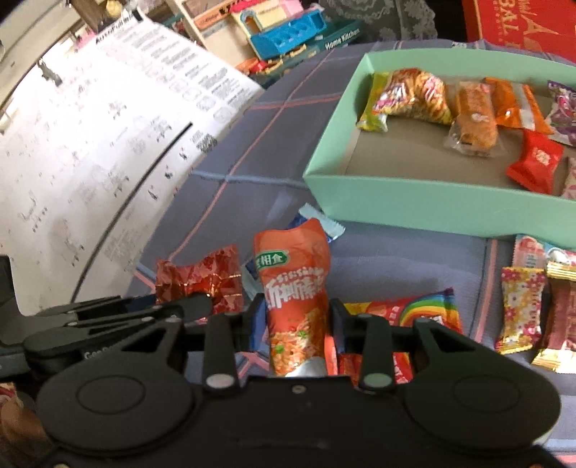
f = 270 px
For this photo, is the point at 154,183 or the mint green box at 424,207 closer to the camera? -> The mint green box at 424,207
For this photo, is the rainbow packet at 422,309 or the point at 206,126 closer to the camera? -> The rainbow packet at 422,309
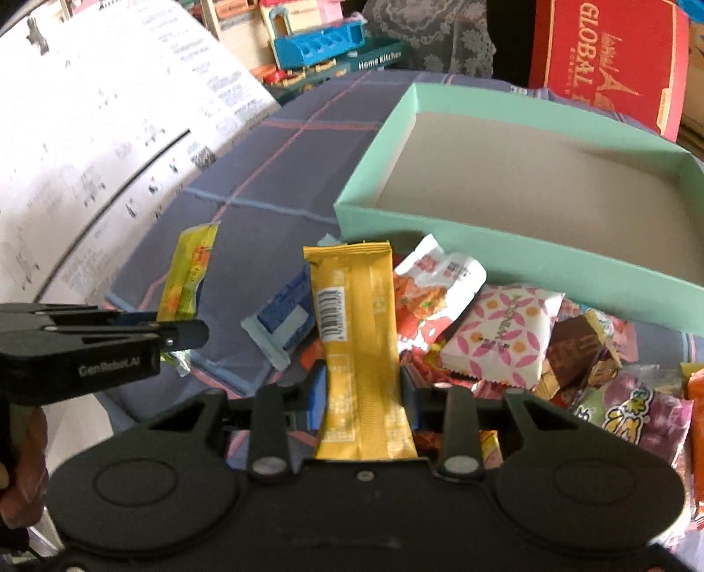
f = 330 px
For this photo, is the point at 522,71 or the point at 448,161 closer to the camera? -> The point at 448,161
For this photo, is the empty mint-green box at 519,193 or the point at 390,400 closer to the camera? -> The point at 390,400
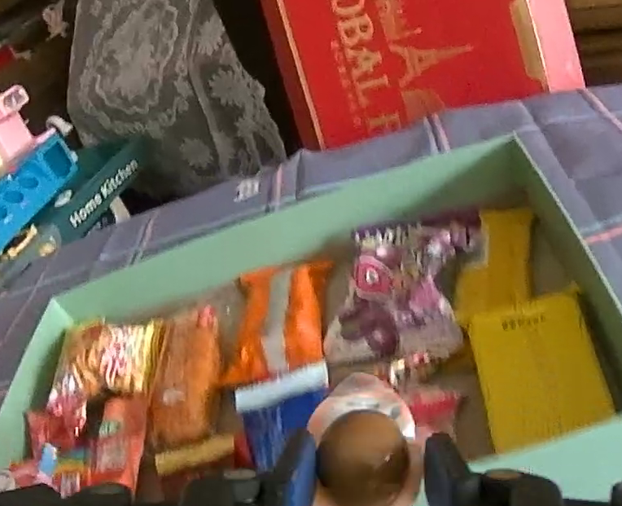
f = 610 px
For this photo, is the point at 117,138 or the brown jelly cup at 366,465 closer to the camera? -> The brown jelly cup at 366,465
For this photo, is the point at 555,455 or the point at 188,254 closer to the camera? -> The point at 555,455
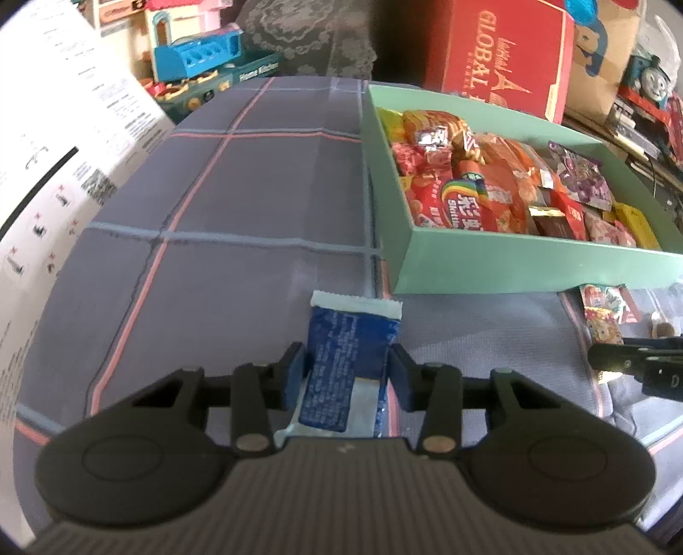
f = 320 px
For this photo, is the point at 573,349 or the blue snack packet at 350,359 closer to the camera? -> The blue snack packet at 350,359
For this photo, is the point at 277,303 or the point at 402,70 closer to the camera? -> The point at 277,303
